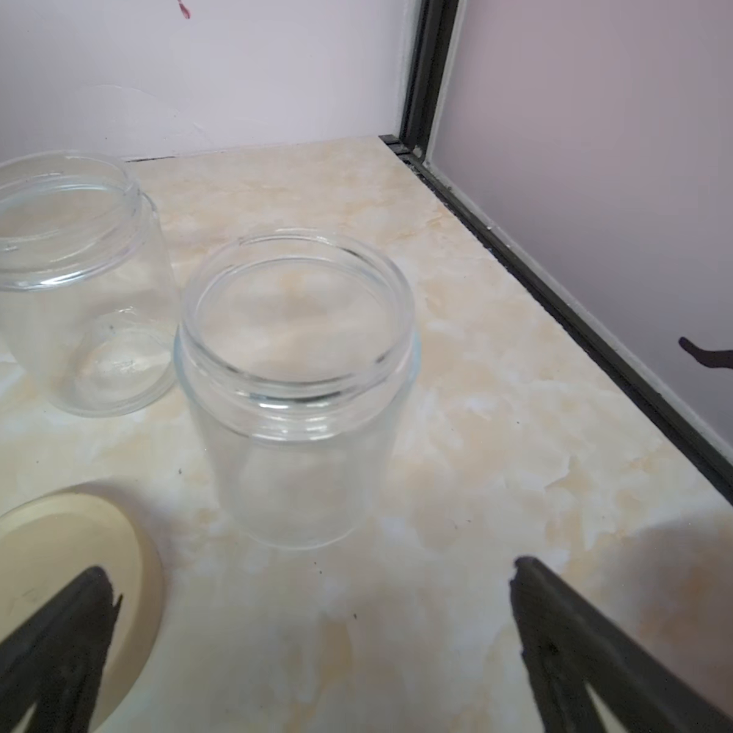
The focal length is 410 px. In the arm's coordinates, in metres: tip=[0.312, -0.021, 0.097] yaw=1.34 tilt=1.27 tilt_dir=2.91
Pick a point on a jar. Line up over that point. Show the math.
Jar: at (104, 281)
Where the gripper would land: (314, 675)
Offset right in the image ≈ -0.093 m
Offset up in the image ≈ 0.116 m
Image right, in the arm's axes = (cos(yaw), sin(yaw)) = (cos(1.34), sin(1.34)) = (0.229, 0.973)
Image up, in the arm's axes = (-sin(yaw), cos(yaw)) = (-0.973, 0.229)
Move = offset right × image right + offset up × image up = -0.093 × (0.229, 0.973) + 0.116 × (-0.973, 0.229) = (-0.134, -0.064) m
Goal = tip + move = (0.312, -0.021) + (-0.134, -0.064) = (0.178, -0.085) m
Distance to move = √((-0.134)² + (-0.064)²) = 0.148 m
Lined up before moving (within 0.02 m)? 0.148 ≥ 0.02, so no
